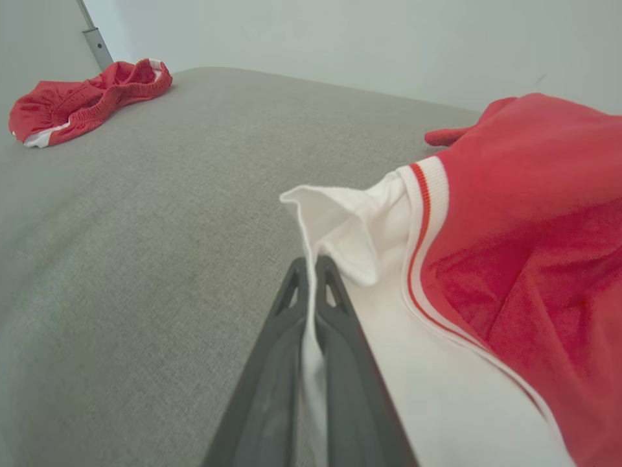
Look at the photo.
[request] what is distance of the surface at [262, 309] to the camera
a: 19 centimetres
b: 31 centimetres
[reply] a
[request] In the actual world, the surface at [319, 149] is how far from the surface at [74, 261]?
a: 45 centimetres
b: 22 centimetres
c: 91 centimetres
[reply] b
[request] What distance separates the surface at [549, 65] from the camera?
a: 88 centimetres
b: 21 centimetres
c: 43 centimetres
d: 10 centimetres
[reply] c
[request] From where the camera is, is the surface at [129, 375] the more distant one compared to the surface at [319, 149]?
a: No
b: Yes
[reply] a
